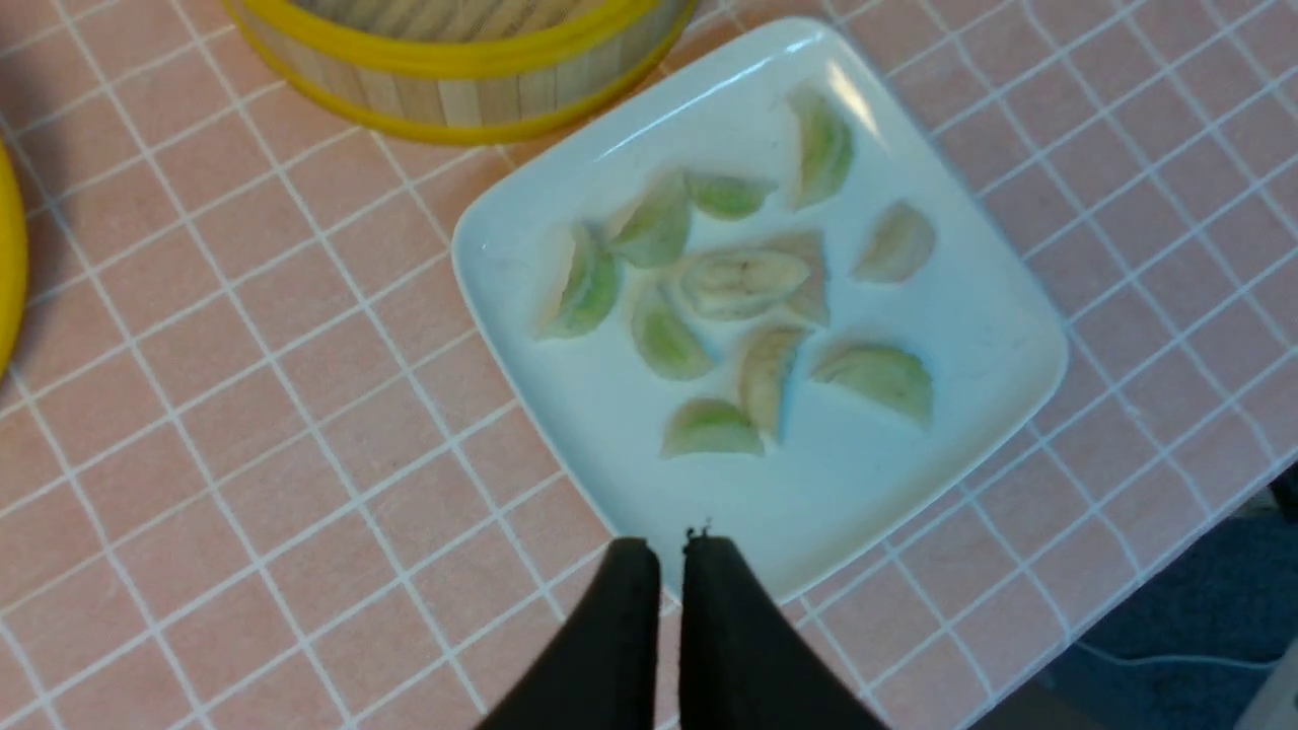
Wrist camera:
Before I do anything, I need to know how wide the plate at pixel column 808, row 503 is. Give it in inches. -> 9.5 inches
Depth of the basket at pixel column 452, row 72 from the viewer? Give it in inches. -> 15.4 inches
